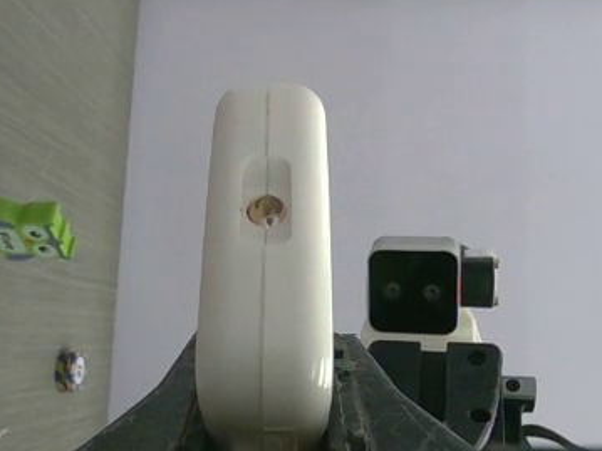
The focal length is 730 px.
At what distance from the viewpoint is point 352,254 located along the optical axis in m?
0.903

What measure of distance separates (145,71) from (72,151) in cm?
26.8

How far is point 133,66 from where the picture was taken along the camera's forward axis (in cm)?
91.1

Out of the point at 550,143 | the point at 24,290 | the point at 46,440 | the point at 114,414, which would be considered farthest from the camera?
the point at 550,143

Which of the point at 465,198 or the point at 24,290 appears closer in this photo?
the point at 24,290

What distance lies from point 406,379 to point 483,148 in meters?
0.672

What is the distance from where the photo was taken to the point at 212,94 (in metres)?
0.944

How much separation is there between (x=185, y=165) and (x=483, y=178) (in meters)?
0.377

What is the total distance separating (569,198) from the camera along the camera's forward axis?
904 millimetres

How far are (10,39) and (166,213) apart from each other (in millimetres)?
366

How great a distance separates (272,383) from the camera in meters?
0.090

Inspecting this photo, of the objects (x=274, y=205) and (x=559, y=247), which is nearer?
(x=274, y=205)

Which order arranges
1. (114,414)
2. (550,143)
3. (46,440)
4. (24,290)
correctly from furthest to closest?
(550,143) > (114,414) > (46,440) > (24,290)

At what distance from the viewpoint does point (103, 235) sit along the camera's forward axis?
0.810 metres

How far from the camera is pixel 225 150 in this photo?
0.101 m

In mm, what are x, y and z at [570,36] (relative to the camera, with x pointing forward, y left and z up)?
(936, -345, 242)

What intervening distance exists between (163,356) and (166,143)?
27.0 centimetres

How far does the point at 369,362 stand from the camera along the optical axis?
0.116 metres

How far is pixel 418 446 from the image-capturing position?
0.082 meters

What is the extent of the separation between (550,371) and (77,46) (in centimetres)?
64.7

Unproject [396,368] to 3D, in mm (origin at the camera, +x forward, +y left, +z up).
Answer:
(298, -39, -59)

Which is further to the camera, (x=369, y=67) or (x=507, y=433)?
(x=369, y=67)

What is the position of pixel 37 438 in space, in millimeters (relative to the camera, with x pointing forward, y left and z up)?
(642, 237, -192)
